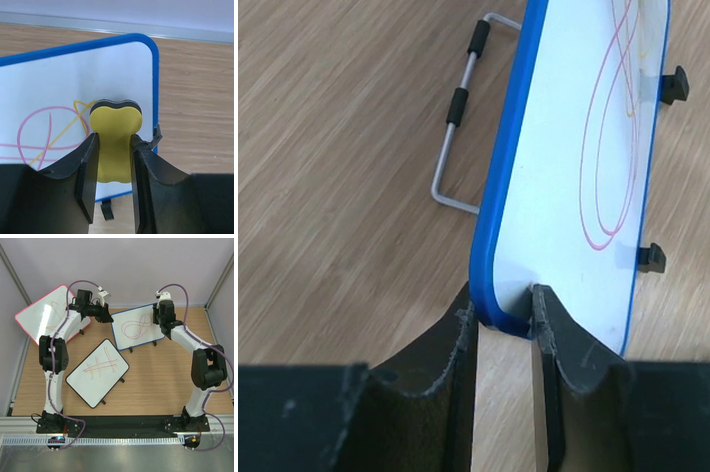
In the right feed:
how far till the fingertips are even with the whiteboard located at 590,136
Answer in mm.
About 75 mm.

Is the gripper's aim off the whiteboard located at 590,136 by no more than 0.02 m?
No.

